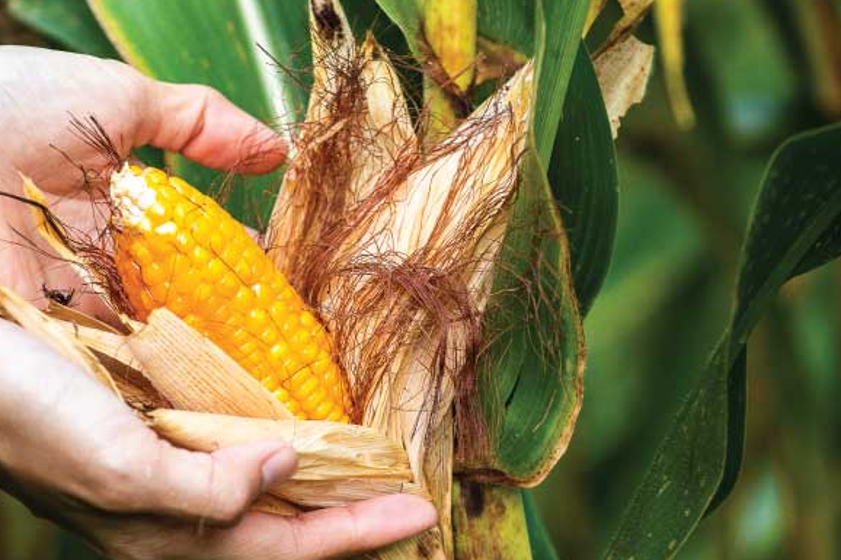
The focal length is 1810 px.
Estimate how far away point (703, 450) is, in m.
0.536
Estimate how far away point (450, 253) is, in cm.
59.5
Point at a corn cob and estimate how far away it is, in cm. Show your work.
Pixel: (220, 288)
Endpoints: (112, 181), (348, 416)
Span in pixels = √((348 − 112)² + (416 − 181)²) = 333 px
True span ≈ 10.5 cm
Depth = focal length × true span / span in pixels = 1810 × 10.5 / 333 = 57.1 cm
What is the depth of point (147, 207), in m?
0.560
